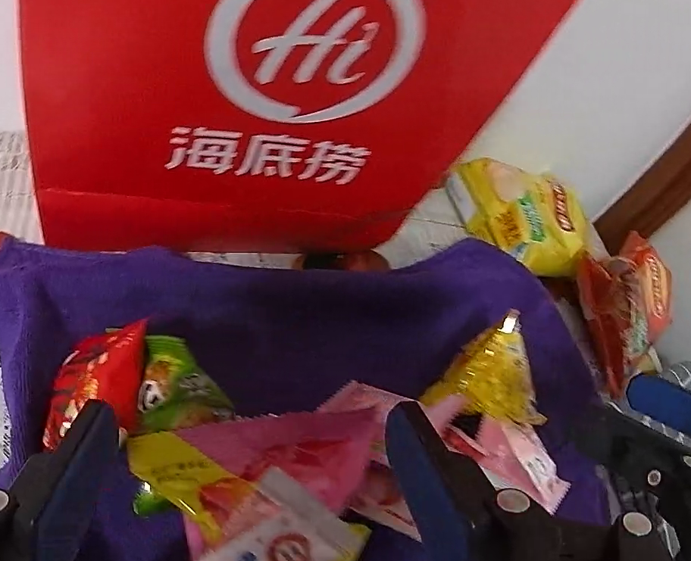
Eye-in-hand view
I want to know how far pixel 232,193 is from pixel 17,252.
a) 0.08 m
b) 0.13 m
c) 0.21 m
d) 0.34 m
Answer: b
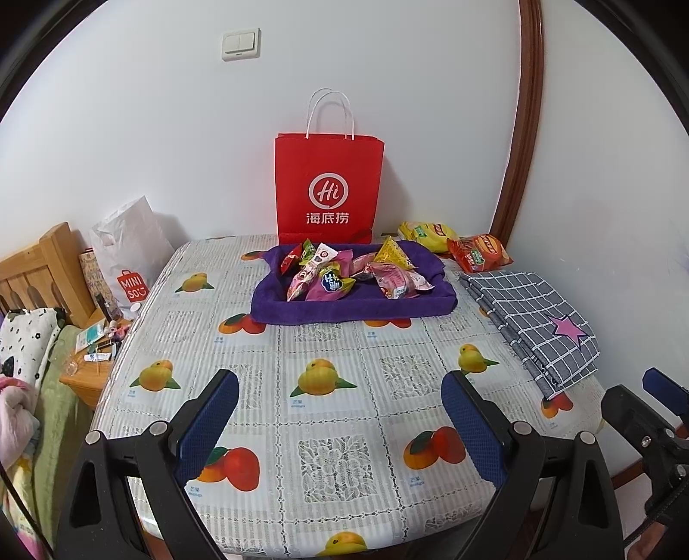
I want to know how far pixel 370,231 is from pixel 289,298.
a) 0.29 m
b) 1.37 m
c) 0.63 m
d) 2.98 m
Answer: a
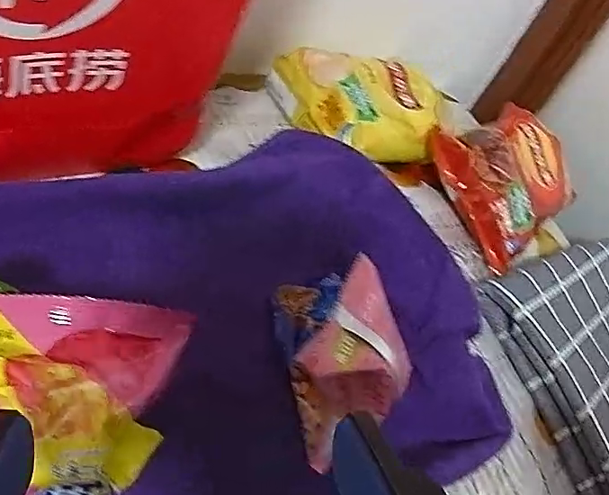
I want to know how far pixel 425,61 is from pixel 78,110.
a) 0.43 m
b) 0.29 m
Answer: a
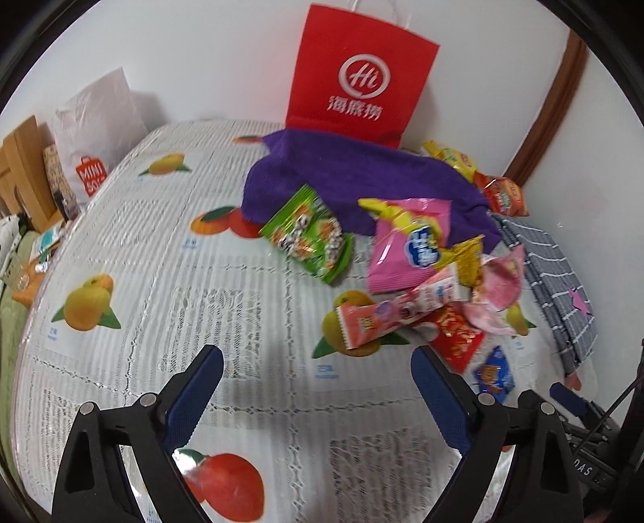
I want to know how far pixel 347,70 is from pixel 410,244.
a) 0.07 m
b) 0.32 m
c) 0.15 m
Answer: b
